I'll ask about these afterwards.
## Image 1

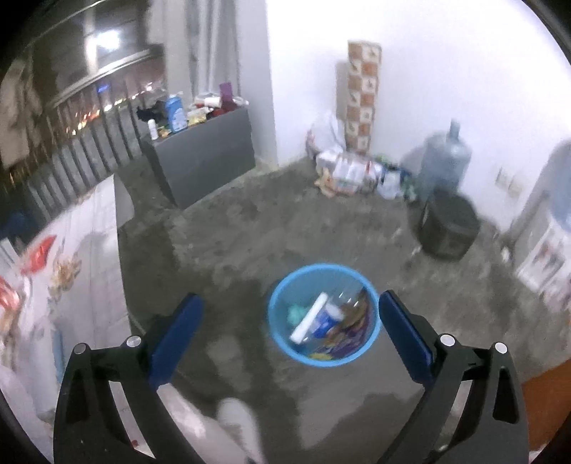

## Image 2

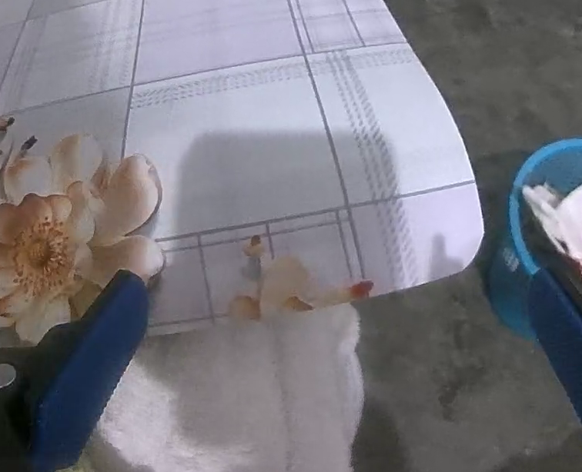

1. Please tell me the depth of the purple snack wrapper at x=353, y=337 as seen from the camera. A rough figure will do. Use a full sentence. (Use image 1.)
The camera is separated from the purple snack wrapper at x=353, y=337 by 46cm.
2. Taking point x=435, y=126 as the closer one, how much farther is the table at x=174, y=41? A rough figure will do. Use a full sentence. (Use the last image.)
The depth gap between point x=435, y=126 and the farther table at x=174, y=41 is 5cm.
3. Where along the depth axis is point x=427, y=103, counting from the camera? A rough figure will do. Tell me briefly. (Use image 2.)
The z-distance from the camera to point x=427, y=103 is 23cm.
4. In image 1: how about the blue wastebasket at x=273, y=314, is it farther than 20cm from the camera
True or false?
true
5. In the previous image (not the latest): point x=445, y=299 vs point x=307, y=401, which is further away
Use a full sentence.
Ranking point x=445, y=299 and point x=307, y=401 by depth, the farther comes out as point x=445, y=299.
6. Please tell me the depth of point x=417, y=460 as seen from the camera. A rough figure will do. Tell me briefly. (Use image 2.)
The camera sees point x=417, y=460 at a depth of 58cm.
